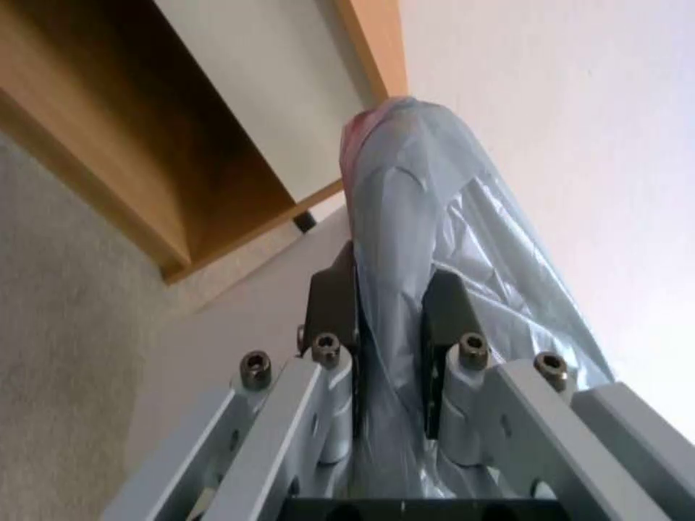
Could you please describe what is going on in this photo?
A gripper with grey metal arms and dark fingertips is holding a crumpled, translucent plastic item that looks like a bag. Wooden furniture with an open compartment is at the upper left, above a speckled beige surface. A pale, plain surface fills the right side.
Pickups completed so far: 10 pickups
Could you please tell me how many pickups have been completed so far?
So far, 10 pickups have been completed.
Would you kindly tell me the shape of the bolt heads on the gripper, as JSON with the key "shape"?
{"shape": "round"}
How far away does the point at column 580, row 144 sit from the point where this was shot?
32.3 inches
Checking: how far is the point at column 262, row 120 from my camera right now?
15.4 inches
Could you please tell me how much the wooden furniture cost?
I'm afraid I can't tell its price from a photo.
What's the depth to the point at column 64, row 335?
17.3 inches
